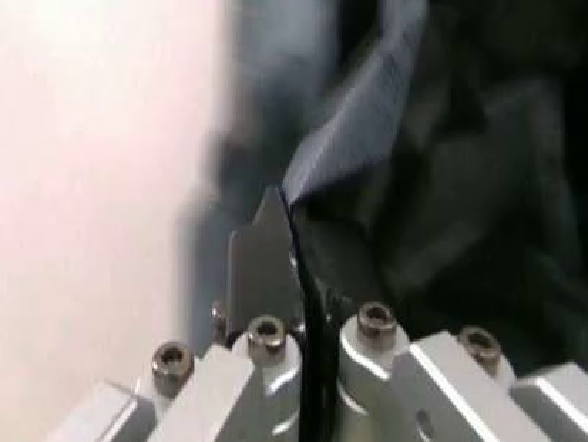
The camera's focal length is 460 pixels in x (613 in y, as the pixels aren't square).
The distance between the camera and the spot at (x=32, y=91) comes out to 378 millimetres.
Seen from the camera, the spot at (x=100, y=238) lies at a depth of 391 millimetres.
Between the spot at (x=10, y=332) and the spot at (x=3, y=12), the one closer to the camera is the spot at (x=3, y=12).
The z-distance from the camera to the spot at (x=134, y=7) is 341 millimetres.
